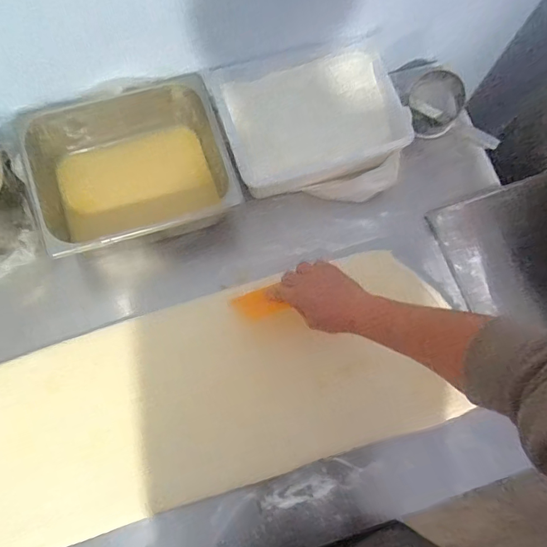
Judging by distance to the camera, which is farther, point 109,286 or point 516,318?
point 516,318

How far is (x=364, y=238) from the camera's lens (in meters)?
0.854

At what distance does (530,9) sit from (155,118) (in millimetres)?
847

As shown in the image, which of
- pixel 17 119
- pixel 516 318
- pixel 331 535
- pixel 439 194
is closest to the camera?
pixel 331 535

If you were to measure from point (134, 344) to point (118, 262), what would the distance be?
16.4 centimetres

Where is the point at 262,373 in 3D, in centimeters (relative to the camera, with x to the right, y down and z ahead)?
(-2.0, 17.9, 74.1)

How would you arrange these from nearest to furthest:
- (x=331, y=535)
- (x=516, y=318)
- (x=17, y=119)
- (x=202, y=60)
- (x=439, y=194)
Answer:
1. (x=331, y=535)
2. (x=17, y=119)
3. (x=202, y=60)
4. (x=439, y=194)
5. (x=516, y=318)

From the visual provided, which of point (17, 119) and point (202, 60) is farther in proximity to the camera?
point (202, 60)

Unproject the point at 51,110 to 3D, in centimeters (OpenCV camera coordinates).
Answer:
(-35.9, -25.7, 71.4)

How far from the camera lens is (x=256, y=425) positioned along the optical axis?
2.366 feet

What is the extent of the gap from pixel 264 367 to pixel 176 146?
45.0cm

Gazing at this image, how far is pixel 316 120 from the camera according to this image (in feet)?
2.767

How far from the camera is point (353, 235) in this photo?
85.3 centimetres

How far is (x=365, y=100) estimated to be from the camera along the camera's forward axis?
0.854 meters

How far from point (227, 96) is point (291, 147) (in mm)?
146

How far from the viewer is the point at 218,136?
758 millimetres

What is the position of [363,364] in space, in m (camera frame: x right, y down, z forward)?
(0.152, 0.159, 0.727)

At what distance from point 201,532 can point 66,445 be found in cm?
27.1

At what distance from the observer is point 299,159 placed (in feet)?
2.789

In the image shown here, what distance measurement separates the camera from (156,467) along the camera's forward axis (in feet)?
2.219

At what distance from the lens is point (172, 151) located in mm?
849

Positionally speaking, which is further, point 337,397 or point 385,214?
point 385,214

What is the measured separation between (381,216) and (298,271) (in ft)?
0.852
